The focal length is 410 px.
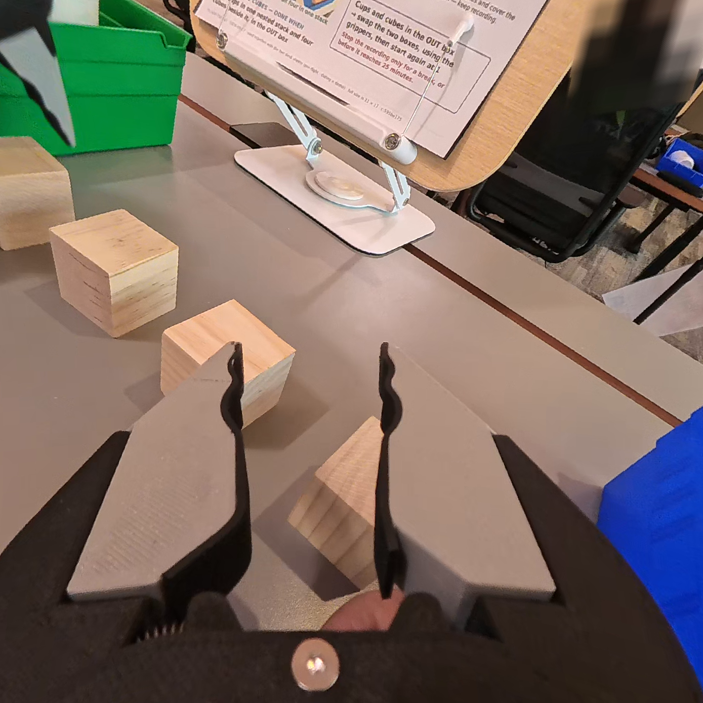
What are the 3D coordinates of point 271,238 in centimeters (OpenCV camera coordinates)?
(-8.0, -10.5, 39.7)

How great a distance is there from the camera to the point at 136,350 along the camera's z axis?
24.7 centimetres

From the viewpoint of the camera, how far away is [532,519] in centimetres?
7.4

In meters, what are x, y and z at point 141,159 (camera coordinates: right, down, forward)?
(-0.218, -0.195, 0.418)

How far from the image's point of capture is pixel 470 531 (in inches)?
2.78

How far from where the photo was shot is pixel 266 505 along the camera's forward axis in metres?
0.207

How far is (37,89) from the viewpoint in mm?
250

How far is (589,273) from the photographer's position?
2.946 meters

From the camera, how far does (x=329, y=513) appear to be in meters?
0.180

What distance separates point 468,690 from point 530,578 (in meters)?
0.023

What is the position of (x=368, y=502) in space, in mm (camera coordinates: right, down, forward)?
(6, 67, 173)

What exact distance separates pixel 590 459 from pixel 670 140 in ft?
8.085

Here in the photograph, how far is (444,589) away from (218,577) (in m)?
0.038

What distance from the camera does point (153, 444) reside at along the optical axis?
8.3 centimetres

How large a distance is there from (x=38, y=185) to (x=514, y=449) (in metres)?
0.323

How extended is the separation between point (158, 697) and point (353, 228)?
1.489 feet

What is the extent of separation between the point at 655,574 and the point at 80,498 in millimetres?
241

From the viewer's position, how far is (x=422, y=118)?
1.115 feet
